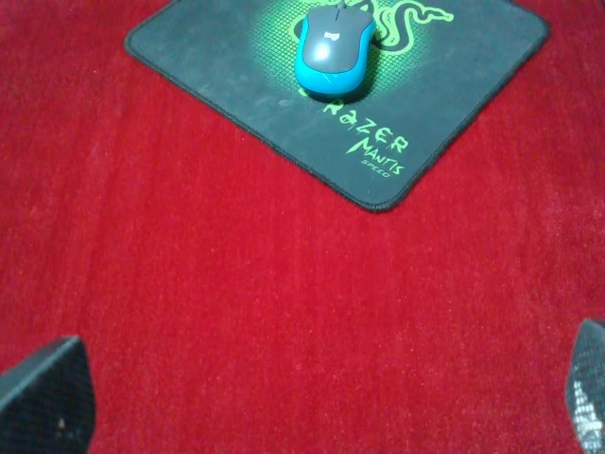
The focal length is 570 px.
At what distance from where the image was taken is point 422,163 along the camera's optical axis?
1.357 feet

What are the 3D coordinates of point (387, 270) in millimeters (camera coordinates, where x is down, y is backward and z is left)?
(27, -375, -51)

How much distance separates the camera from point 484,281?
370 mm

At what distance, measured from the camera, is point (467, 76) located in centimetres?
45.4

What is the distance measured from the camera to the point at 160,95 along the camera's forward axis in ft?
1.490

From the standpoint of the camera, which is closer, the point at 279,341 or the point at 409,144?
the point at 279,341

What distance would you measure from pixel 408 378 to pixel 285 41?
291 millimetres

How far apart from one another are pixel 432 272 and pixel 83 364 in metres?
0.295

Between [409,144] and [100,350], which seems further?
[409,144]

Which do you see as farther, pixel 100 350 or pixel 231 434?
pixel 100 350

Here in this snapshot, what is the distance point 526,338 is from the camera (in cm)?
11.4

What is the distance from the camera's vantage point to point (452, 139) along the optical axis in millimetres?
425

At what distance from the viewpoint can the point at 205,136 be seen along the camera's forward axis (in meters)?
0.432

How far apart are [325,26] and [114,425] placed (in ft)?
1.267

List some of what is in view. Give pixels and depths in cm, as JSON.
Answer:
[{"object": "mouse", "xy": [333, 52], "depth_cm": 42.5}]

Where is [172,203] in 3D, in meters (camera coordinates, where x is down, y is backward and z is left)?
(-0.019, -0.403, 0.096)

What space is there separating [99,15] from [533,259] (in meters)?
0.406

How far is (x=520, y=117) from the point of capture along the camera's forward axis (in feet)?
1.431
